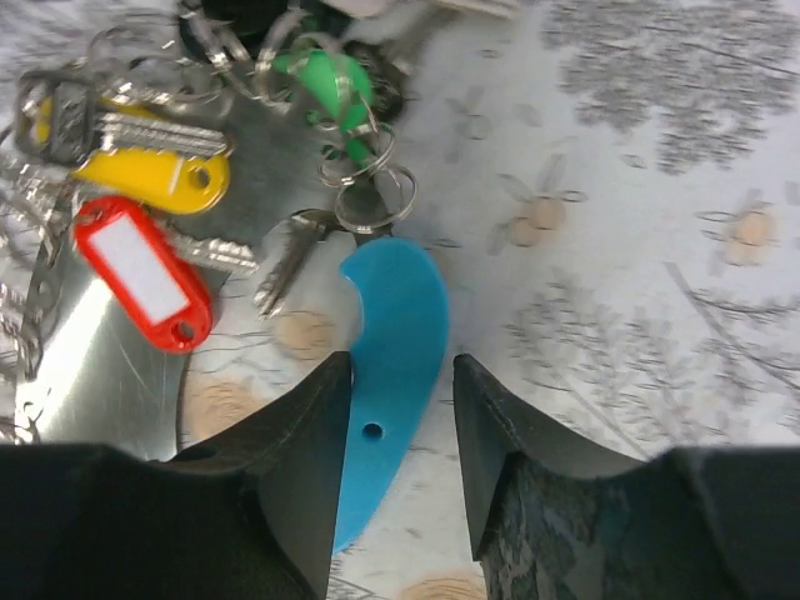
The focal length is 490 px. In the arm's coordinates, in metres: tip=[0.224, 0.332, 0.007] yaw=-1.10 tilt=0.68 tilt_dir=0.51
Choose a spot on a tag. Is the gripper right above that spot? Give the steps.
Tag: pixel (159, 290)
Where the gripper would land: (402, 366)
Error right in the picture ≈ -0.068 m
Error up in the picture ≈ 0.026 m
Picture right, in the arm's axes = (cos(yaw), sin(yaw)) = (cos(-1.10), sin(-1.10)) = (0.454, -0.891)
Picture up, in the arm's axes = (-sin(yaw), cos(yaw)) = (0.891, 0.454)
Move = error right * picture right + error up * picture up = -0.068 * (0.454, -0.891) + 0.026 * (0.891, 0.454) = (-0.008, 0.072) m
New position = tip + move = (0.224, 0.332) + (-0.008, 0.072) = (0.216, 0.404) m
Length of the move = sqrt((-0.008)^2 + 0.072^2) = 0.072 m
Lined up (within 0.02 m)? 0.072 >= 0.02, so no
